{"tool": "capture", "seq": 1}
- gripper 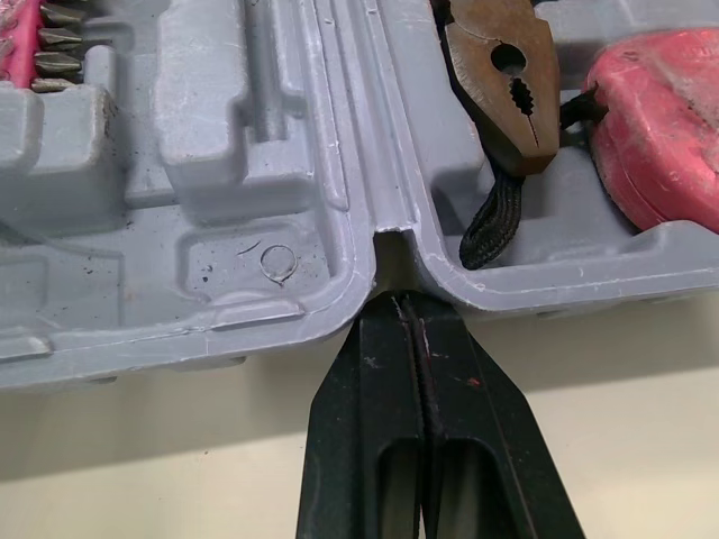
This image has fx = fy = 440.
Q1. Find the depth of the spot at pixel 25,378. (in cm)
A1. around 7.3 centimetres

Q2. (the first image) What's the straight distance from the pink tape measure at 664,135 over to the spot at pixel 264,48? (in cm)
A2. around 9.8 centimetres

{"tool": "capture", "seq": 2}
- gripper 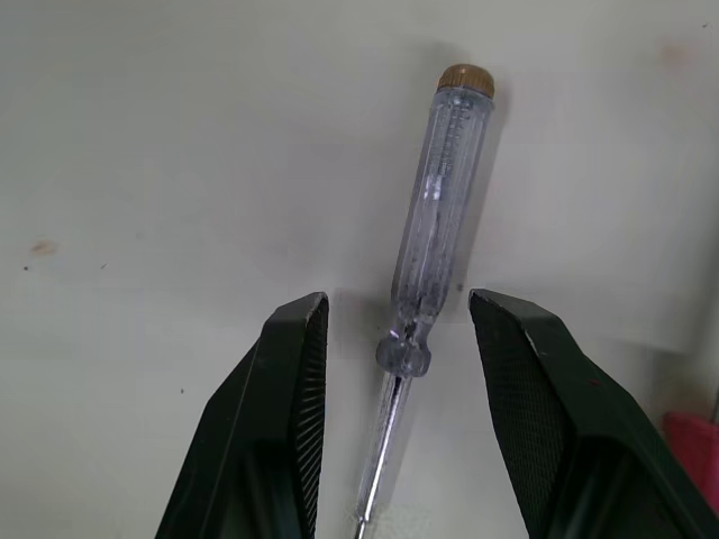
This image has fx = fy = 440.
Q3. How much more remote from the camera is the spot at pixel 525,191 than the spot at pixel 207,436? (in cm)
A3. around 4.4 centimetres

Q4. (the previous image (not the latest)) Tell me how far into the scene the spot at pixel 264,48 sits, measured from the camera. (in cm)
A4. around 11.1 centimetres

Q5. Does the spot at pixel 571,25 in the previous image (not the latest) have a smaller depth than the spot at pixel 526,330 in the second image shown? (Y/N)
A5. N

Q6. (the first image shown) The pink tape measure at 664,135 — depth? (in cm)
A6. around 10.0 centimetres

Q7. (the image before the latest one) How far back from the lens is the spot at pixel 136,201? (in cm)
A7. around 10.3 centimetres

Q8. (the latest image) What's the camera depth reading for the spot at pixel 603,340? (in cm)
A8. around 10.7 centimetres

